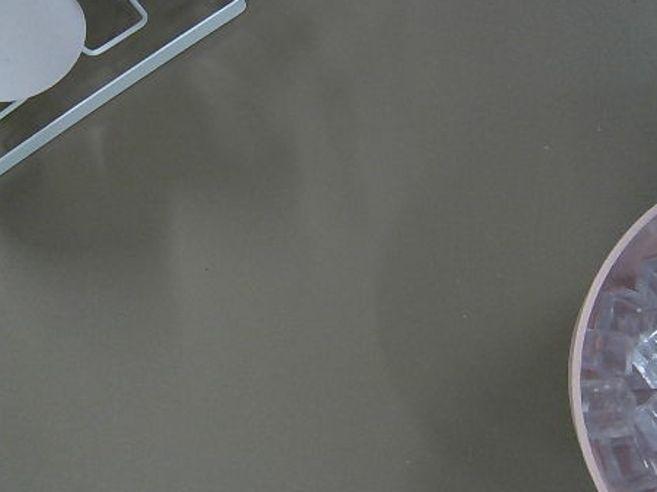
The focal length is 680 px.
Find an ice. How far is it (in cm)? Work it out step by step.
Position in the image: (608, 401)
Opposite edges: (608, 379), (608, 437)
Apparent span = 437 − 379 = 58 px
True span ≈ 2.7 cm
Distance = focal length × true span / apparent span = 680 × 2.7 / 58 = 31.7 cm
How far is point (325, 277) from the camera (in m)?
0.400
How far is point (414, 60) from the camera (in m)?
0.411
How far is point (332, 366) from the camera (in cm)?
39.3
